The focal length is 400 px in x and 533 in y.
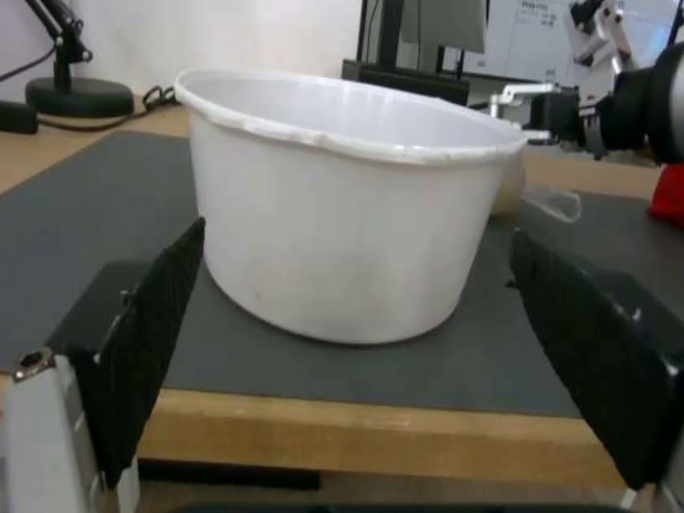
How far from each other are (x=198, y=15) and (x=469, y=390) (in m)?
0.728

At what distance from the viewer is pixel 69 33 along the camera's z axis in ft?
1.863

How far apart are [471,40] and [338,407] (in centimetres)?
181.1

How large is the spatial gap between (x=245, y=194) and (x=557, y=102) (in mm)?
288

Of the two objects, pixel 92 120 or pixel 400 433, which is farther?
pixel 92 120

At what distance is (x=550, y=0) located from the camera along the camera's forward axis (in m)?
2.614

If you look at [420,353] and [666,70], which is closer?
[420,353]

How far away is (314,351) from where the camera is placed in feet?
0.754

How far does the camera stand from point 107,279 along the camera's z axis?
0.092m

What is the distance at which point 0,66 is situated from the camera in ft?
2.272

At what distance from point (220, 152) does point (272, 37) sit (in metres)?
0.613

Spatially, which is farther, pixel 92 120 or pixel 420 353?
pixel 92 120

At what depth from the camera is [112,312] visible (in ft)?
0.272

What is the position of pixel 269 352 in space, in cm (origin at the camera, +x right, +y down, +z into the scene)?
(-4.1, 4.1, 22.3)

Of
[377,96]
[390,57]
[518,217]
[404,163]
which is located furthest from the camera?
[390,57]

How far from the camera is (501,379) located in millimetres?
232

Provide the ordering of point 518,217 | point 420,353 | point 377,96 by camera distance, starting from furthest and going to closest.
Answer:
point 518,217 → point 377,96 → point 420,353

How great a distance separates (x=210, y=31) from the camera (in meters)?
0.737

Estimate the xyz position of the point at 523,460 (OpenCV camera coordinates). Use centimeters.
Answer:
(9.5, 8.1, 21.3)

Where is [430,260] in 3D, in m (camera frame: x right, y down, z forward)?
(0.050, 0.001, 0.227)

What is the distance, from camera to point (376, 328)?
9.24 inches

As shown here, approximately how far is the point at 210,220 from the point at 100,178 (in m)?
0.210

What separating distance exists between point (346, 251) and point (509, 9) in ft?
9.574
